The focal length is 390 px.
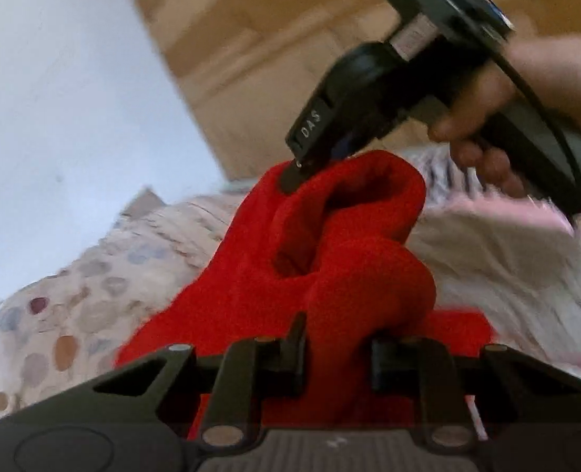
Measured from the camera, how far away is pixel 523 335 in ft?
0.645

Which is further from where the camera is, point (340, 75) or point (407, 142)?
point (407, 142)

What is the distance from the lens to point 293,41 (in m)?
0.938

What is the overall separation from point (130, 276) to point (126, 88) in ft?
3.616

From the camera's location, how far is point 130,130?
143.0 centimetres

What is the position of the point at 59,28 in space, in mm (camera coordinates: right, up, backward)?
(-974, 821, -1214)

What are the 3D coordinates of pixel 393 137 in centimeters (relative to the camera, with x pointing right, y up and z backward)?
(24.6, 24.1, -90.5)

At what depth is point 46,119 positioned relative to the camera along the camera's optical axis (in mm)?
1235

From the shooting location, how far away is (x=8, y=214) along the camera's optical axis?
1172 millimetres

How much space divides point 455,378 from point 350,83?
14.4 centimetres

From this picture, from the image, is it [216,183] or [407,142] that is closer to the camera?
[407,142]

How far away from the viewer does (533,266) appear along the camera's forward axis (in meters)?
0.244

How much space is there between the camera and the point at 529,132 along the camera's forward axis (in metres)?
0.165

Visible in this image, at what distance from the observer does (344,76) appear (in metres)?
0.177

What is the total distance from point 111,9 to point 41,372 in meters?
1.483

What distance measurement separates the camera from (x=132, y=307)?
550mm

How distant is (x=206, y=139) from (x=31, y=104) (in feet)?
2.546

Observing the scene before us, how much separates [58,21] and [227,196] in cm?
123.0

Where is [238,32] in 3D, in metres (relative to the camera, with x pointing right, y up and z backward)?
(-0.171, 0.610, -1.061)

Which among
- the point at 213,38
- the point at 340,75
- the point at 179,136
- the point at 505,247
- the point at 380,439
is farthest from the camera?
the point at 179,136

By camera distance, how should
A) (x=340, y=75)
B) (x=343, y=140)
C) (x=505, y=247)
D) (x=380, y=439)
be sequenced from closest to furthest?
(x=380, y=439), (x=340, y=75), (x=343, y=140), (x=505, y=247)

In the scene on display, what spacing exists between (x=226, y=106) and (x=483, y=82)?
4.263 feet

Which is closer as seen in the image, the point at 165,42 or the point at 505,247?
the point at 505,247
